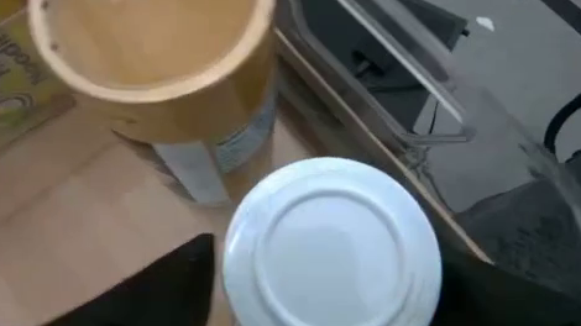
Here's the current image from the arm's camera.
**If a tape measure were stretched from the wooden-lidded jar at (x=156, y=36) to the white-lidded jar at (x=333, y=263), which way would it unroll in the image, left or right?
A: right
B: left**
A

**If this picture were projected onto a translucent screen, which side would the wooden-lidded jar at (x=156, y=36) be on for someone watching from behind it: right or left?
A: left
B: right**
B

